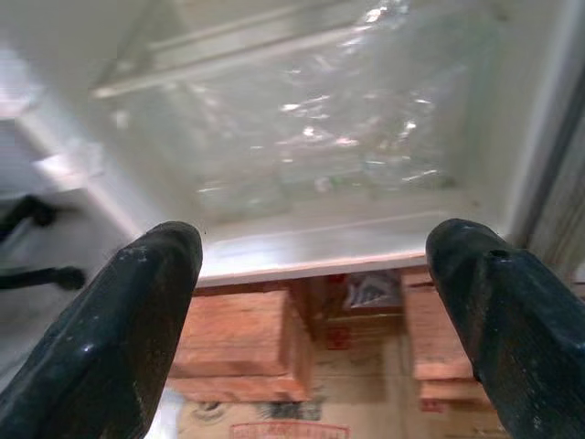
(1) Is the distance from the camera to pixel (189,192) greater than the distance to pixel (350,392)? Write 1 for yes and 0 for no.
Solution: 0
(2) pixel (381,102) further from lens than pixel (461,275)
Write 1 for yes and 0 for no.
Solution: 1
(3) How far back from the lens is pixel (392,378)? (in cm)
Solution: approximately 55.2 cm
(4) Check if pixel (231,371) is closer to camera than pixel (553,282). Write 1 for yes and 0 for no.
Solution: 0
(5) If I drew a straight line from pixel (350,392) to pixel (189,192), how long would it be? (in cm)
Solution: approximately 37.5 cm
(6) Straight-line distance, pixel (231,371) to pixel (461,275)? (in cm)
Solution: approximately 44.5 cm
